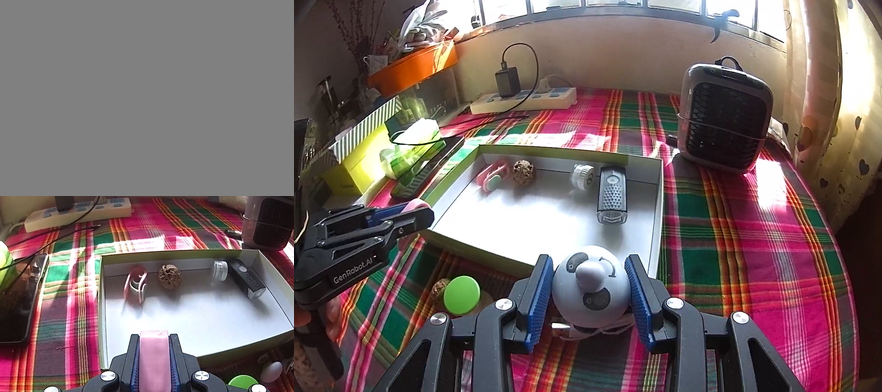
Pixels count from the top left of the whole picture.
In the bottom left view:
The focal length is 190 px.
If I'm looking through this camera, how far away is the phone at pixel (16, 301)? Round it. Reply in plain English. Its depth is about 19 cm.
At what distance from the camera does the pink clip at pixel (135, 283) appear? Round it. Reply in plain English. I'd estimate 22 cm.
